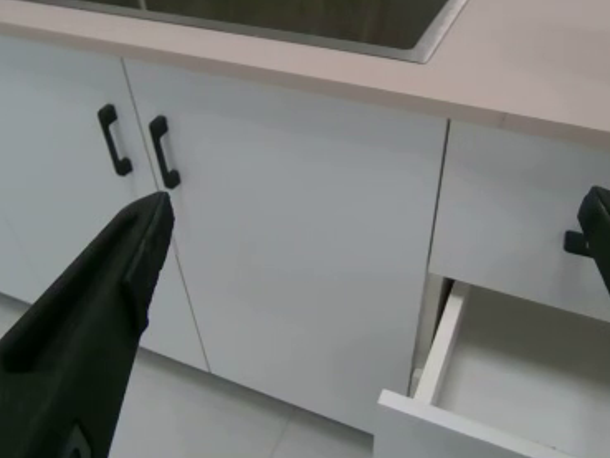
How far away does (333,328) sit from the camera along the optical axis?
778mm

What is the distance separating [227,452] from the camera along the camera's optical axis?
3.311 ft

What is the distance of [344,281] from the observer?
2.327 feet

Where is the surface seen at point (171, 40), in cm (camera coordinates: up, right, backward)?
(20.8, -14.6, -60.9)

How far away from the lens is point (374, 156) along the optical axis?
56.9 cm

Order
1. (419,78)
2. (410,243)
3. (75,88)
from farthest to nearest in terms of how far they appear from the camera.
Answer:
(75,88), (410,243), (419,78)

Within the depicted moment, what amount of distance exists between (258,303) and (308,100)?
36.3 cm

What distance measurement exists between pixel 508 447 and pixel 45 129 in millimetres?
712

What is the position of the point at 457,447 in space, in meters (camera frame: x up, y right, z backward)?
(-0.209, 0.146, -0.499)

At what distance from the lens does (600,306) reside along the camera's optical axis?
22.06 inches

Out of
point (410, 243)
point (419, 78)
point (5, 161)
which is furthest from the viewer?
point (5, 161)

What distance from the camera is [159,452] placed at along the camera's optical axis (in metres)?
1.021

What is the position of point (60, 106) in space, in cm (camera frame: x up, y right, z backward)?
(16.1, -32.1, -73.5)

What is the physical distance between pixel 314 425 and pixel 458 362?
396 mm

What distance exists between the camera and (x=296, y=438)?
101.3 cm

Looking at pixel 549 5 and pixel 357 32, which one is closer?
pixel 549 5

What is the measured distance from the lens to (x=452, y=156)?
1.740ft

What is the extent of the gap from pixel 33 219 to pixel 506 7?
80.8 cm

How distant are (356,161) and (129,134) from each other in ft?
1.018

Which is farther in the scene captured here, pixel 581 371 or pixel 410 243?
pixel 581 371

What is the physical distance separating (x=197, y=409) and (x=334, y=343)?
41.9 cm

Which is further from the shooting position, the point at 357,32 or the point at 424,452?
the point at 357,32

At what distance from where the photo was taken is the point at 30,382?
0.257 feet
